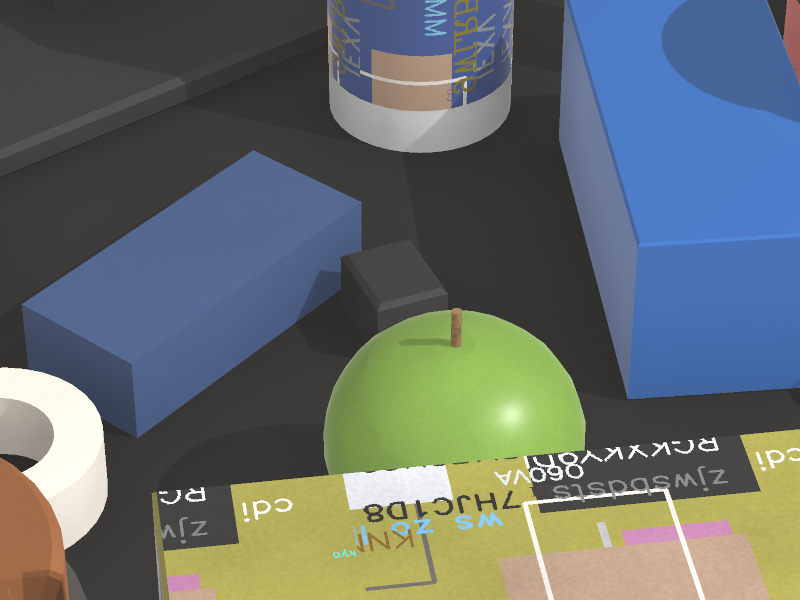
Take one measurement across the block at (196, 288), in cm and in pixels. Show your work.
Actual span ~ 4.7 cm
Edge pixels: (147, 221), (246, 357)
Apparent span = sqrt((246 - 147)**2 + (357 - 221)**2) = 168 px
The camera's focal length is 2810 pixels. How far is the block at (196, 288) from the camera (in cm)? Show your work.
Distance from the camera = focal length * actual span / apparent span = 2810 * 4.7 / 168 = 78.6 cm
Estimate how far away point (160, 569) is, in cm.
45.7
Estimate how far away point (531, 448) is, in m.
0.666
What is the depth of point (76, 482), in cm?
69.7
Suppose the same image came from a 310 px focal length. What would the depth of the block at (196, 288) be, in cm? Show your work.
Distance from the camera = focal length * actual span / apparent span = 310 * 4.7 / 168 = 8.7 cm
